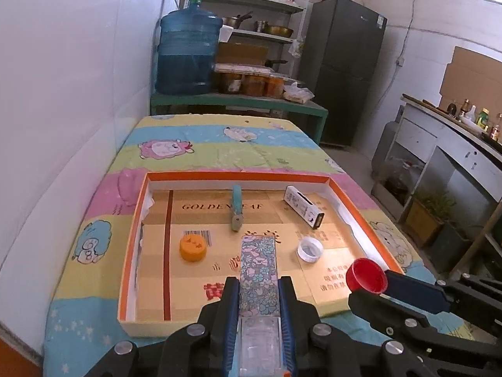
Would rotating the camera to the left push the orange-rimmed cardboard tray at (134, 222) further from the centre of view?
no
Would a person facing the camera need to reach to their left to get the dark fridge at (344, 74)?
yes
If a vertical line swept across the image from left to right, which would it hit last: the white cap at (310, 249) or the orange cap at (193, 247)?
the white cap
